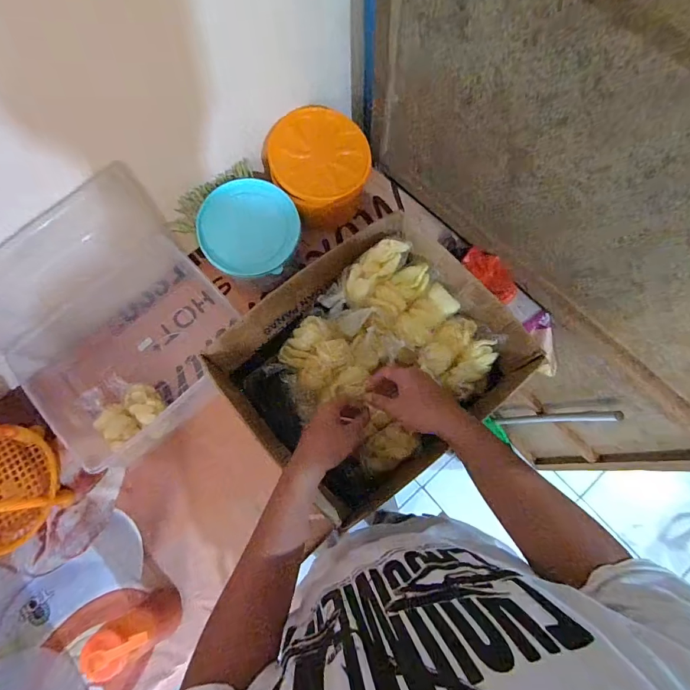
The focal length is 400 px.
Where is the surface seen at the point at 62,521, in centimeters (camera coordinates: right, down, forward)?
(-53.0, 33.4, 72.0)

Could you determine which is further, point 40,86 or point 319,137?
point 319,137

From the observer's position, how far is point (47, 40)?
1.727 feet

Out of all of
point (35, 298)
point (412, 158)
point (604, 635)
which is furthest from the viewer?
point (412, 158)

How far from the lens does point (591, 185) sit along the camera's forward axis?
22.63 inches

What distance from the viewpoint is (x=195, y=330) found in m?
0.839

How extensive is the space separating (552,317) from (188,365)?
0.746m

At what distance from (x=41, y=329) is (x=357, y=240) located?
60.7 cm

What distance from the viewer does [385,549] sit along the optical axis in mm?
423

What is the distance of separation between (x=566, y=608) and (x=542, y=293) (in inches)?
24.59

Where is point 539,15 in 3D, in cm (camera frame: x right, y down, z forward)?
(22.4, -37.9, 48.4)

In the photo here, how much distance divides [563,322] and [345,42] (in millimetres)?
663

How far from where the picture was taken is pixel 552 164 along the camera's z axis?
1.974 ft

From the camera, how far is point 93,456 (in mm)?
765

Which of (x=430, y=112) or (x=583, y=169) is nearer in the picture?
(x=583, y=169)

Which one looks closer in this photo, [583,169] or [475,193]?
[583,169]

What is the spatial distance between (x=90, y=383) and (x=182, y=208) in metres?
0.397

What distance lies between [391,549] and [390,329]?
325mm

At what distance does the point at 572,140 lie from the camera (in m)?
0.554

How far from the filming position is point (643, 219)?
544 mm

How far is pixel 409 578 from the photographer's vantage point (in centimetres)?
34.6

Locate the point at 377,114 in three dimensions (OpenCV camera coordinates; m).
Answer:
(0.064, -0.448, 0.806)

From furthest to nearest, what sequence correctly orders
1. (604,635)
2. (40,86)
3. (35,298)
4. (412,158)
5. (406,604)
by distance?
(412,158) > (35,298) > (40,86) > (406,604) > (604,635)
